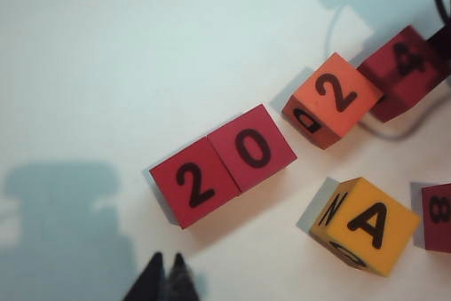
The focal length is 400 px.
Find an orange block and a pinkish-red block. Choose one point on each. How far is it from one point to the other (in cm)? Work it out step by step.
Orange block: pixel (337, 95), depth ≈ 31.5 cm
Pinkish-red block: pixel (250, 146), depth ≈ 30.5 cm
Offset across the image ≈ 7.9 cm
Depth offset = 31.5 - 30.5 = 1.0 cm
Straight-line distance = sqrt(offset across the image^2 + depth offset^2) = sqrt(7.9^2 + 1.0^2) = 8.0 cm
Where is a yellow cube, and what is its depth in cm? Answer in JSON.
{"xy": [363, 225], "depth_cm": 28.9}
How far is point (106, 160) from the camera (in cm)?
35.5
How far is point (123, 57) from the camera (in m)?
0.380
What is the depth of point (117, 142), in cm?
35.9
